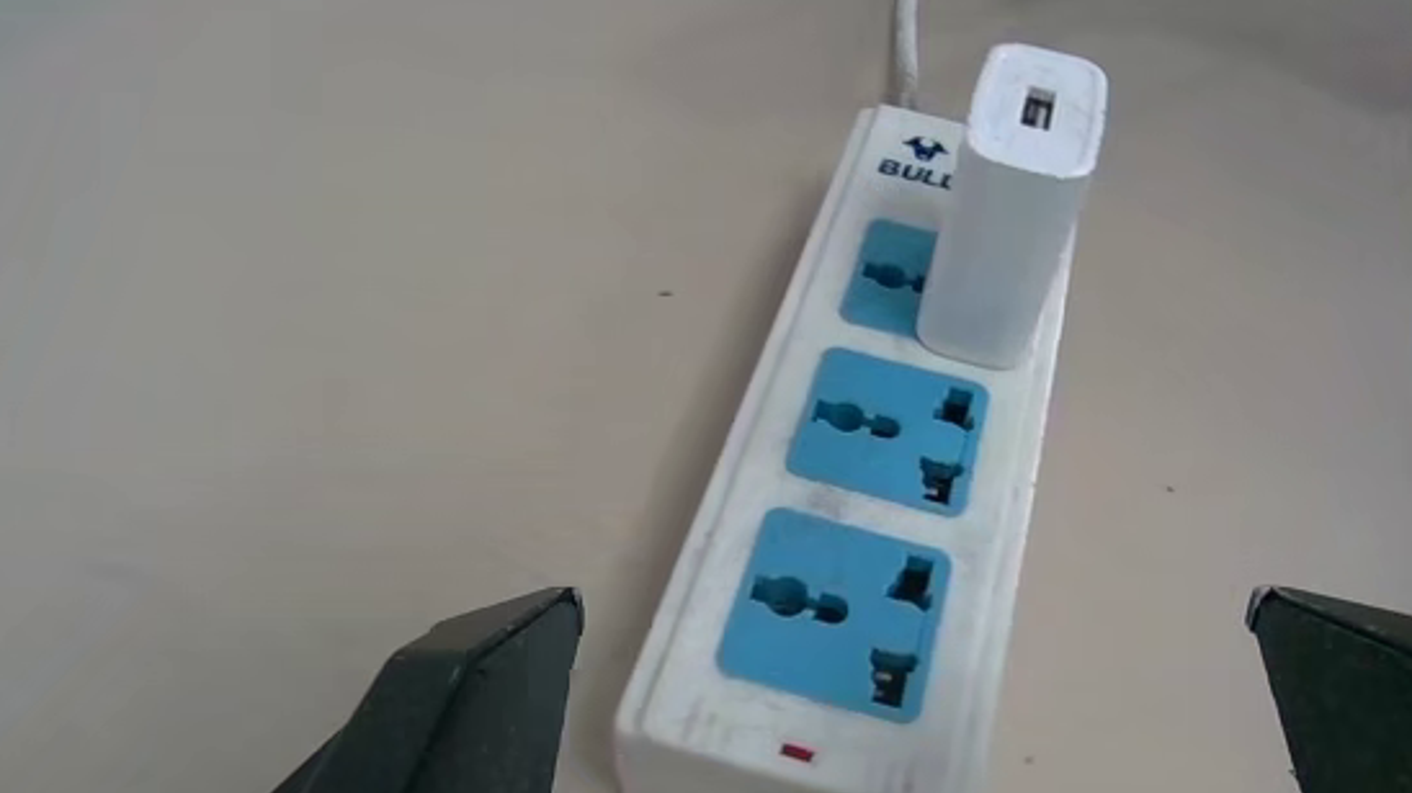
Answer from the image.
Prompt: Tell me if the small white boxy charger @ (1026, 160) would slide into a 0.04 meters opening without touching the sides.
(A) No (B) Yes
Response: (B) Yes

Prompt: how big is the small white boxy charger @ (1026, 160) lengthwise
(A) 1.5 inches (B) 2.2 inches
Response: (B) 2.2 inches

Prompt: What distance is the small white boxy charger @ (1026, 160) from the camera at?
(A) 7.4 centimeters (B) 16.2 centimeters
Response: (B) 16.2 centimeters

